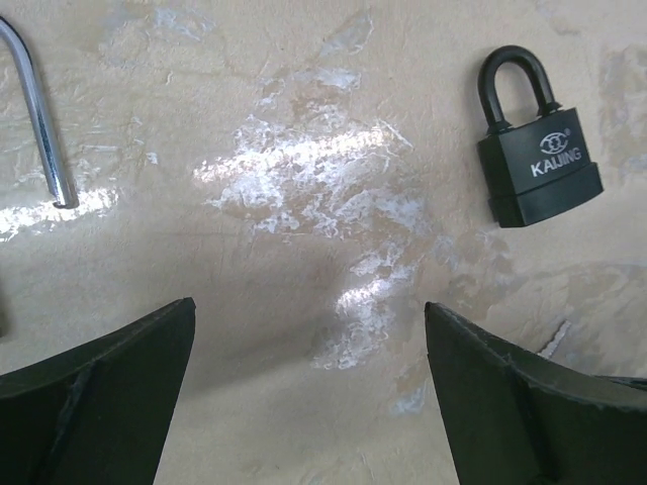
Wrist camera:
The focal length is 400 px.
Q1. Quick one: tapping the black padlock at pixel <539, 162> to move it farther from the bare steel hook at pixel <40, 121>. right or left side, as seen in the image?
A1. Left.

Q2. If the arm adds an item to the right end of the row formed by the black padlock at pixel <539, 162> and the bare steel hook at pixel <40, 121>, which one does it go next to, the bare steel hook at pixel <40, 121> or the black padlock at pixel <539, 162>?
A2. The black padlock.

